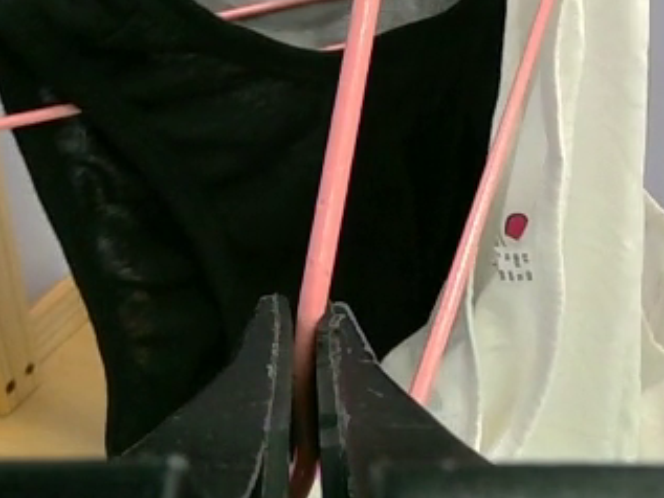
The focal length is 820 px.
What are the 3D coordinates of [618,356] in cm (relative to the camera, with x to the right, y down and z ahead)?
(8.9, 3.3, 25.4)

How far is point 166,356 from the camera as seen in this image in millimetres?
338

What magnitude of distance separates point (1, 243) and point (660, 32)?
583 mm

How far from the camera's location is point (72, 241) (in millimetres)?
303

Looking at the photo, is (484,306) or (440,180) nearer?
(484,306)

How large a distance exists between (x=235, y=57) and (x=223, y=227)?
67 millimetres

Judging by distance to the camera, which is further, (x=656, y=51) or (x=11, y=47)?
(x=656, y=51)

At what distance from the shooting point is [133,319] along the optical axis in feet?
1.069

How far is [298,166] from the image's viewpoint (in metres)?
0.332

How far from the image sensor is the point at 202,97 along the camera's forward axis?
306 mm

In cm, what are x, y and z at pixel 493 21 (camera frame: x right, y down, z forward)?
(7.0, -9.9, 35.3)

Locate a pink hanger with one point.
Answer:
(348, 109)

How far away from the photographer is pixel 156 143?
0.299m

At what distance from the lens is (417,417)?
0.093 metres

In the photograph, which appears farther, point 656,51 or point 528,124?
point 656,51

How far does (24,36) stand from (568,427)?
21.4 cm

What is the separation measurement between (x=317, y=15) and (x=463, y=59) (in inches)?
2.70

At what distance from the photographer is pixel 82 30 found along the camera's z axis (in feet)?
0.884
